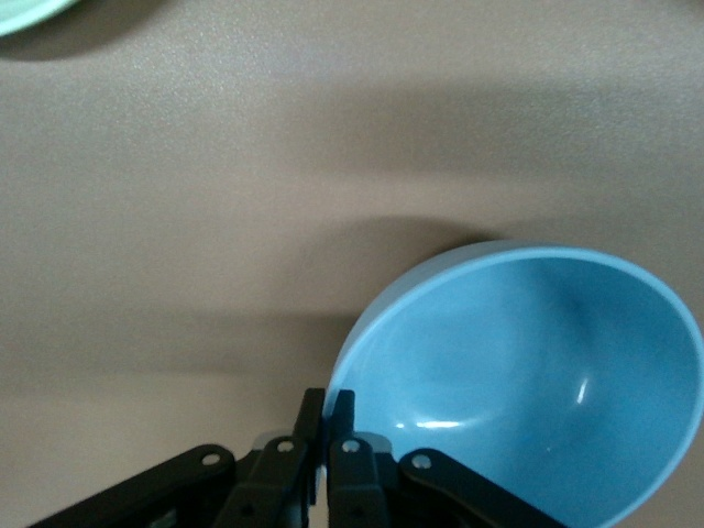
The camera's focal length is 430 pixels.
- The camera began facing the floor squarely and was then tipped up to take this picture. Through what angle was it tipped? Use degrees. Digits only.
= 20
